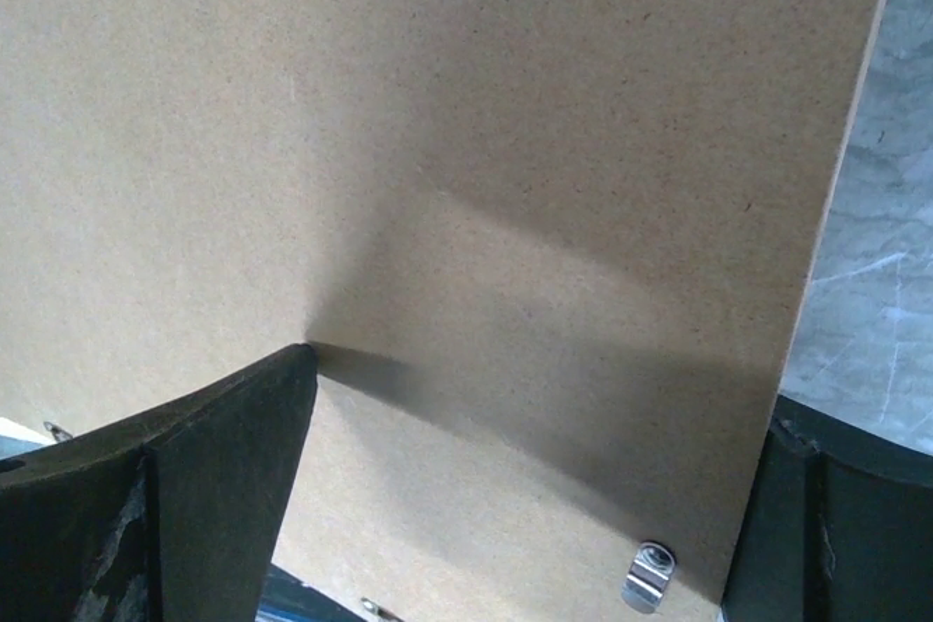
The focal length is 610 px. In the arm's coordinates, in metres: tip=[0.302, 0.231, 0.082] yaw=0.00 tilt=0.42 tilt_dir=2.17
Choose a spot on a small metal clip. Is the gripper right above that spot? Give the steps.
Small metal clip: pixel (649, 572)
Where the gripper would land: (497, 359)
Error right in the picture ~ 0.041 m
Error up in the picture ~ -0.025 m
Picture right, in the arm's axes = (cos(yaw), sin(yaw)) = (cos(0.00), sin(0.00)) = (1.000, 0.000)
Picture up, in the arm's axes = (-sin(yaw), cos(yaw)) = (0.000, 1.000)
Move = error right * picture right + error up * picture up = 0.041 * (1.000, 0.000) + (-0.025) * (0.000, 1.000) = (0.041, -0.025) m
New position = tip + move = (0.302, 0.231) + (0.041, -0.025) = (0.343, 0.206) m
Length of the move = sqrt(0.041**2 + (-0.025)**2) = 0.048 m
Lined up (within 0.02 m)? 0.048 >= 0.02, so no
